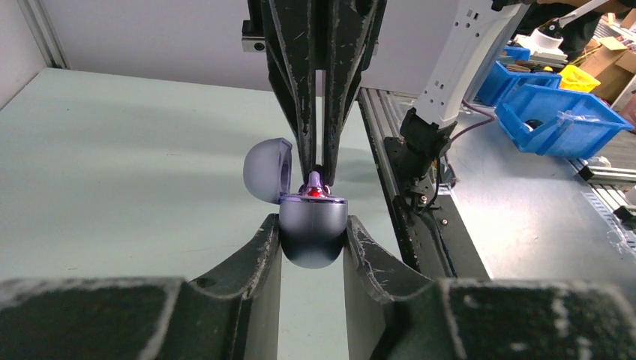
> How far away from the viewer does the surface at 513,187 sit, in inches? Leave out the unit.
27.4
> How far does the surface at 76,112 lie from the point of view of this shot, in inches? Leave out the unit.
24.3
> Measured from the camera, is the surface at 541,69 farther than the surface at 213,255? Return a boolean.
true
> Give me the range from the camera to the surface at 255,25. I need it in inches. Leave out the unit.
7.2
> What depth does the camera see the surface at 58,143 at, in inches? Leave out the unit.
21.9
